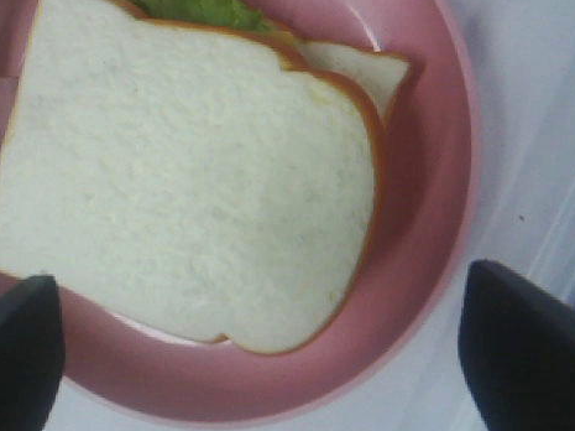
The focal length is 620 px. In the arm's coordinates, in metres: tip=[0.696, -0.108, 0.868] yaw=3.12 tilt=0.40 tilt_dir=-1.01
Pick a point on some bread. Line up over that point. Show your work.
Bread: pixel (188, 175)
Going straight down, the gripper lands at: (301, 245)
Gap right in the picture: about -0.037 m
Gap up in the picture: about 0.021 m
Picture right, in the arm's axes = (cos(yaw), sin(yaw)) = (cos(3.12), sin(3.12)) = (-1.000, 0.022)
Picture up, in the arm's axes = (-sin(yaw), cos(yaw)) = (-0.022, -1.000)
Move = gap right * picture right + gap up * picture up = -0.037 * (-1.000, 0.022) + 0.021 * (-0.022, -1.000) = (0.037, -0.022) m
Goal = tip + move = (0.696, -0.108) + (0.037, -0.022) = (0.733, -0.130) m
Distance to move = sqrt(0.037^2 + (-0.022)^2) = 0.043 m
Lined up to begin with (within 0.02 m)? 0.043 >= 0.02, so no
